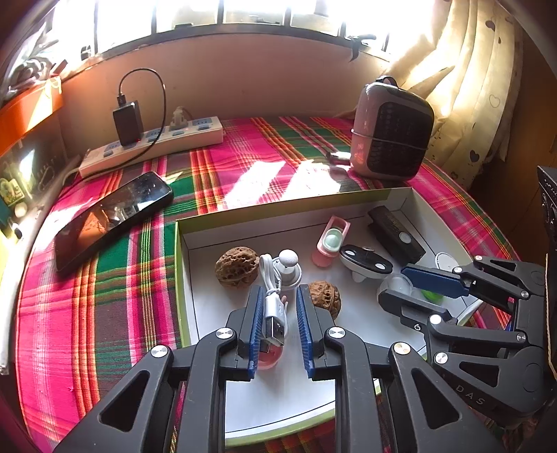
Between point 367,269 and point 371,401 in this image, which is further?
point 367,269

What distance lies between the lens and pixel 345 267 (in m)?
0.169

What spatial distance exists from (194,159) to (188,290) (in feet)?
0.662

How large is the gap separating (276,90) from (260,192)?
31.9 centimetres

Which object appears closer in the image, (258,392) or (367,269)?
(258,392)

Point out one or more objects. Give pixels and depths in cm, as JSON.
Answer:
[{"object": "silver plug", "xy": [273, 321], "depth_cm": 10.1}]

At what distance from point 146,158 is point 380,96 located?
0.329 metres

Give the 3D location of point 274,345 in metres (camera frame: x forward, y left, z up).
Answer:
(0.106, 0.002, -0.059)

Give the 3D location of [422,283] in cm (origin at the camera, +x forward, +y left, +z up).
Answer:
(13.4, -11.0, -3.6)

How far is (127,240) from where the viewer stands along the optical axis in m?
0.169

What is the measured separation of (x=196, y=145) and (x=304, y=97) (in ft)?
0.940

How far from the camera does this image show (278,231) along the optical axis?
0.185 meters

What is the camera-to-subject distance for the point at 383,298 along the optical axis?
13.3 centimetres

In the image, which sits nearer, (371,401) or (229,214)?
(371,401)

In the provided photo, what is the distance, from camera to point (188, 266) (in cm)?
15.2

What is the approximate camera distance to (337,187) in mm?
247

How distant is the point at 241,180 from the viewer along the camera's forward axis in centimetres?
23.6

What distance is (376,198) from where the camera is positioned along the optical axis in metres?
0.197
